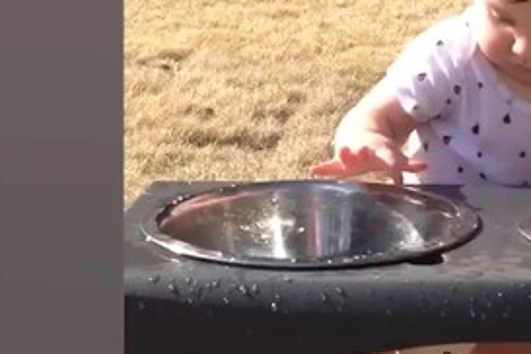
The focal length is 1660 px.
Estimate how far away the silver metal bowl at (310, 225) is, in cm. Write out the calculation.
Edges: (139, 225), (482, 225)
Physical size ≈ 27.7 cm
Size in the image = 482 - 139 = 343 px
Depth = focal length · physical size / size in the image = 1660 · 27.7 / 343 = 134.1 cm
